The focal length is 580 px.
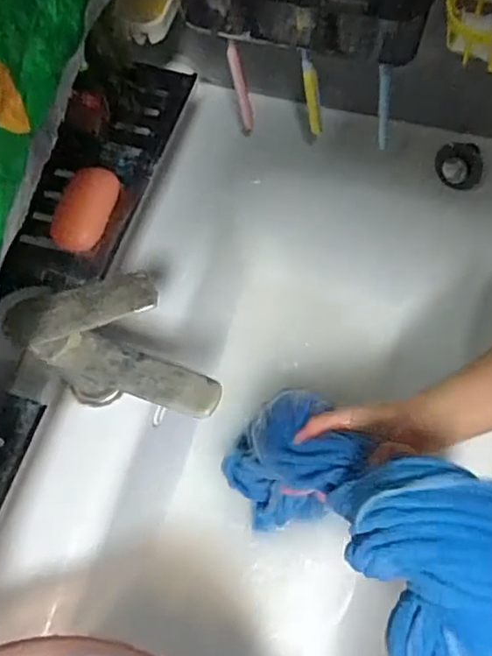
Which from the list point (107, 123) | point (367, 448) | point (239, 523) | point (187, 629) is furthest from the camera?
point (239, 523)

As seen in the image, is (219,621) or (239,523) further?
(239,523)

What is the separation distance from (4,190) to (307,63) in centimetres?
33.2

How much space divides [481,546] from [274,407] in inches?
11.25

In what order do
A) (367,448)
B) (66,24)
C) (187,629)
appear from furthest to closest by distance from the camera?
(187,629) → (367,448) → (66,24)

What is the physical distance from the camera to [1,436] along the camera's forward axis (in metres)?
0.493

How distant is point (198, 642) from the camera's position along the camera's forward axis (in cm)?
61.2

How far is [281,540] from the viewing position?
695 millimetres

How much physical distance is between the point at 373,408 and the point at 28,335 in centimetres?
29.1

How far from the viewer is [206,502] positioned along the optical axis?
70.8cm

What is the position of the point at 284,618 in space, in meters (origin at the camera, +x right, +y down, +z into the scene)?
(0.046, 0.321, 0.639)

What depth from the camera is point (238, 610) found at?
643 mm

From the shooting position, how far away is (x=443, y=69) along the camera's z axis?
24.00 inches

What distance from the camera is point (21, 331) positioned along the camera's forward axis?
19.62 inches

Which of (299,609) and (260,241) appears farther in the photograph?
(260,241)

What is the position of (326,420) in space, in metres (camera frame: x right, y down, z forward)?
(0.073, 0.082, 0.506)

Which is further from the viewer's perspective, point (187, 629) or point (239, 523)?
point (239, 523)

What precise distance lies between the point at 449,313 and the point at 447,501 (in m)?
0.409

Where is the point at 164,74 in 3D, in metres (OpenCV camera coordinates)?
(-0.076, -0.251, 0.595)

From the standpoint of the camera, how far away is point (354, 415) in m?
0.503

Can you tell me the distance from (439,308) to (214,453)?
334 mm

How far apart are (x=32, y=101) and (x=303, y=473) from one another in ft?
1.081

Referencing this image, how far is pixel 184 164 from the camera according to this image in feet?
2.411
